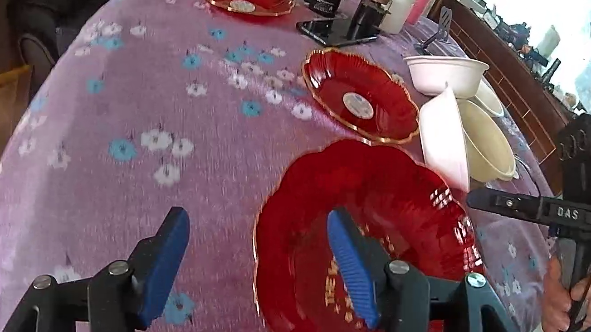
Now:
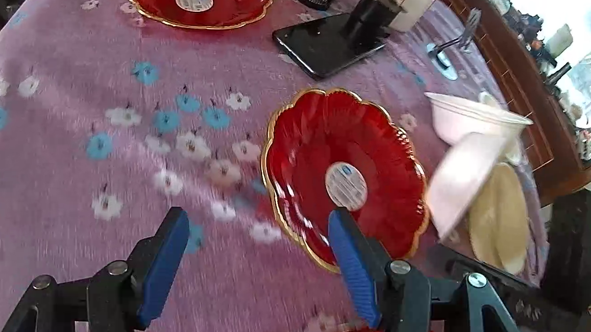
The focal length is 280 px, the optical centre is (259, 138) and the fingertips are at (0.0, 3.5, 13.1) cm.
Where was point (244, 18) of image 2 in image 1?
[277, 12]
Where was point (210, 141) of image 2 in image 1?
[262, 68]
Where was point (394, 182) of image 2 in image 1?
[390, 106]
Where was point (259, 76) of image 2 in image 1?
[289, 43]
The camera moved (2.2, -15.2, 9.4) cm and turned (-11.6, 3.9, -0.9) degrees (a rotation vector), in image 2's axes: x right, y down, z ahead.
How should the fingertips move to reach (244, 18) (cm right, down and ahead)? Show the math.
Match in image 1: (277, 12)
Lens distortion: too large to triangulate
Estimated depth ~ 26.8 cm
Right of the camera ~ -1.5 cm
Down from the camera ~ -12.3 cm
From the fingertips = (right, down, depth) - fingertips = (-1.5, -12.3, 26.8) - (0.0, 3.5, 13.1) = (-1.5, -15.8, 13.7) cm
Is that point where the fingertips would close? no
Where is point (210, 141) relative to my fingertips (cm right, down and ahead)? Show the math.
Match in image 1: (262, 68)
Lens distortion: small
With the camera's turn undone = (262, 68) rotated by (11.6, -3.9, 0.9) degrees = (244, 3)
Parallax in y = 3 - 141 = -138 px
Pixels from centre = 3 - 138 = -135 px
Depth = (focal length * move down - pixels from centre * move ahead) / parallax = (280 * (-15.2) - (-135) * 9.4) / (-138) = (-4256 - (-1269)) / (-138) = -2987 / (-138) = 21.6 cm
Right of the camera = (x - centre x) * depth / focal length = (210 - 259) * 21.6 / 280 = -3.8 cm
Down from the camera = (y - centre y) * depth / focal length = (141 - 138) * 21.6 / 280 = 0.2 cm
From the fingertips = (right, down, depth) - fingertips = (-3.8, 0.2, 21.6) - (0.0, 3.5, 13.1) = (-3.8, -3.3, 8.5) cm
Is that point where the fingertips would close? no
